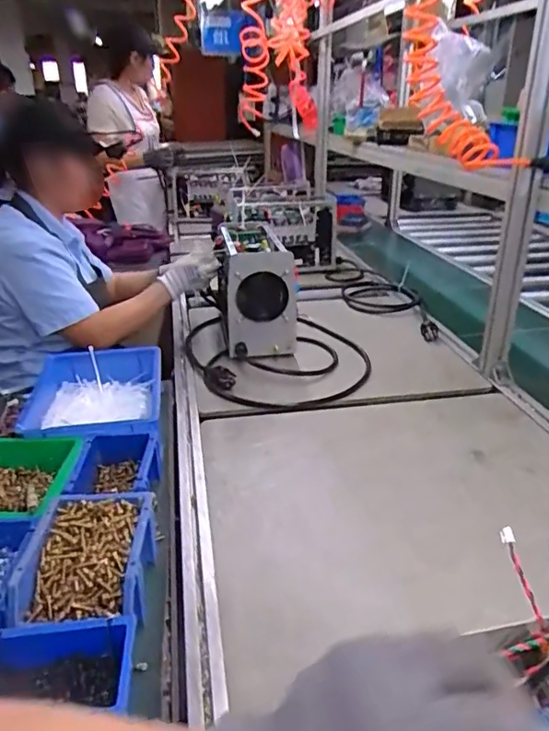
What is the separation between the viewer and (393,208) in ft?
8.155

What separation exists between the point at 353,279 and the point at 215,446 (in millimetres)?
1008

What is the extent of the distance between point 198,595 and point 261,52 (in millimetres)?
2104

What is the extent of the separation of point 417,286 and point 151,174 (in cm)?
166.4

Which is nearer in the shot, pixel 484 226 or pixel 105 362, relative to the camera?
pixel 105 362

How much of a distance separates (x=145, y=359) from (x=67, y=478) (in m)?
0.406

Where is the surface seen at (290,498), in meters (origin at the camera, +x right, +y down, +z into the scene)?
(0.023, 0.193, 0.820)

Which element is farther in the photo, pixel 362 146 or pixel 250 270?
pixel 362 146

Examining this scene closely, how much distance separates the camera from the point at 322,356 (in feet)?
4.140

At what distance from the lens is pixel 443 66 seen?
4.349ft

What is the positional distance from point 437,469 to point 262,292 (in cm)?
52.5

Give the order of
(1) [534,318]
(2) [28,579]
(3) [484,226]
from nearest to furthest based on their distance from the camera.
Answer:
(2) [28,579] → (1) [534,318] → (3) [484,226]

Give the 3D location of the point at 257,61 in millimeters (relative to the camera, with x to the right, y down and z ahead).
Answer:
(-67, -1189, 2204)

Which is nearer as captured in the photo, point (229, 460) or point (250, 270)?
point (229, 460)

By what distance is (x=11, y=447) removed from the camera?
0.816m

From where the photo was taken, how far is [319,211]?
178.6cm

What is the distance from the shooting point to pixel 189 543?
73.6 cm

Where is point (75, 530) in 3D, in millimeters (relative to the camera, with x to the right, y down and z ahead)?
(-224, 186, 636)

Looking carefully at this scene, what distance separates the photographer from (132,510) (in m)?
0.665

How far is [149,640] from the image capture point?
572 mm

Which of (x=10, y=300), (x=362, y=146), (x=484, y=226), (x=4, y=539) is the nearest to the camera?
(x=4, y=539)

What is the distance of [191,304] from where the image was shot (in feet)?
5.497

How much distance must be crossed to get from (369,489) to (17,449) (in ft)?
1.718
